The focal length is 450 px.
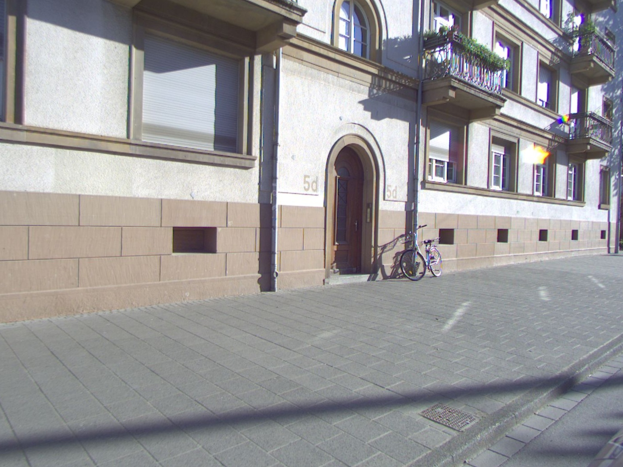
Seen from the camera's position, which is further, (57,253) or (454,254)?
(454,254)

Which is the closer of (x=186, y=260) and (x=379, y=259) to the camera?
(x=186, y=260)

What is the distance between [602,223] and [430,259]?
1556 centimetres

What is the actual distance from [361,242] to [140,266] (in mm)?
5504

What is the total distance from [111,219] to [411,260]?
7.37m

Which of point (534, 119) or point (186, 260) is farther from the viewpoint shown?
point (534, 119)

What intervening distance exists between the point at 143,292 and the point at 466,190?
991 cm

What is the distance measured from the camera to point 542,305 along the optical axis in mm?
8150

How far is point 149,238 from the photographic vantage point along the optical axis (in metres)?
6.41

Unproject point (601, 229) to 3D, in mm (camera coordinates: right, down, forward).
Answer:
(13571, -193, 22603)

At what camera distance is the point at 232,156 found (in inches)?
291

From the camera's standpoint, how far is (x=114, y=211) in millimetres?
6011

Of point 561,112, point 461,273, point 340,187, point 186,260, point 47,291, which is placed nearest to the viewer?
point 47,291

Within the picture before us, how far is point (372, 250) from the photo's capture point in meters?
10.4

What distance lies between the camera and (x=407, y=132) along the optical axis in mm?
11040

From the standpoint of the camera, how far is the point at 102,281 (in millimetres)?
5930

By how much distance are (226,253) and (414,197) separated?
5723 millimetres

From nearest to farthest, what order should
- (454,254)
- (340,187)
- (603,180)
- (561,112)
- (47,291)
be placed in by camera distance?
(47,291)
(340,187)
(454,254)
(561,112)
(603,180)

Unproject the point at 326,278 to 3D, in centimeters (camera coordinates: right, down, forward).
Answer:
(29, 89, 919)

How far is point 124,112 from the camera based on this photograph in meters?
6.06

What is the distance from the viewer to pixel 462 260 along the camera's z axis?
1323cm

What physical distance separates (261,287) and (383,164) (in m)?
4.35

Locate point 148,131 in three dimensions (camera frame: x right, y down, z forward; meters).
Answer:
(-2.49, -1.50, 6.54)
